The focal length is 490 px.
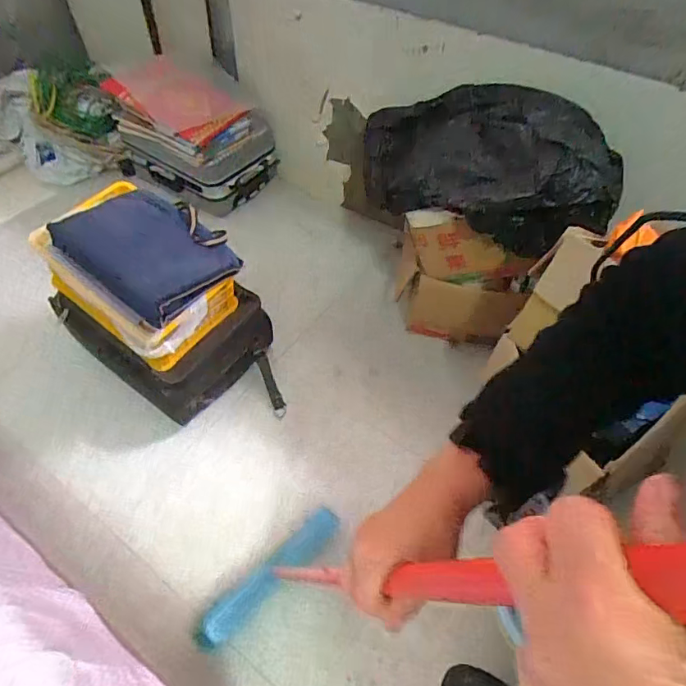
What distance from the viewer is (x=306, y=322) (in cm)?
145.4

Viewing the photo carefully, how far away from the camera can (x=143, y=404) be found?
1.303 m

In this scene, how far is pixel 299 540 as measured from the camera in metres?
1.024

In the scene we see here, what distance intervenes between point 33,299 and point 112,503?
26.41 inches

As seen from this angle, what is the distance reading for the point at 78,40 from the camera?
1819mm

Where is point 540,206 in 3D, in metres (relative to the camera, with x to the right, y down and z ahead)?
(0.433, -0.300, 1.067)

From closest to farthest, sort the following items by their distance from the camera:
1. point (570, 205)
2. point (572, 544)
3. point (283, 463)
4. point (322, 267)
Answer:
point (572, 544) < point (570, 205) < point (283, 463) < point (322, 267)

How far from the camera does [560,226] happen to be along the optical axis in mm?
1118

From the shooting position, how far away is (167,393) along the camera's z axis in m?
1.283

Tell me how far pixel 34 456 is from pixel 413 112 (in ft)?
4.506

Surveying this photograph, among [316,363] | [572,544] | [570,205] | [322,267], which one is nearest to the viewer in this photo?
[572,544]

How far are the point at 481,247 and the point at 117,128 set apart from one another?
1326 millimetres

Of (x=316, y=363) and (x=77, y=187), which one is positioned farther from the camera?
(x=77, y=187)

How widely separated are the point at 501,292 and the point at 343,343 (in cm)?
47.4

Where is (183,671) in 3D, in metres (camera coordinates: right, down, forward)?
(-0.306, 0.629, 0.932)

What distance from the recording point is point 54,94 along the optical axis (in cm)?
172.3

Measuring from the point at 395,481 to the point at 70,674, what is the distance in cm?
82.3

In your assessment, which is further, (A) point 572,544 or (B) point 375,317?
(B) point 375,317

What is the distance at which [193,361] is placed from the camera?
128.6 cm

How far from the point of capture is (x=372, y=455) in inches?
51.26

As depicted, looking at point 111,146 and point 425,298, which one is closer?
point 425,298

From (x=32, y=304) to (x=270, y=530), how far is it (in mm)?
946

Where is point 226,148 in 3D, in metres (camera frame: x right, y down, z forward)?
(-0.403, -0.674, 1.691)
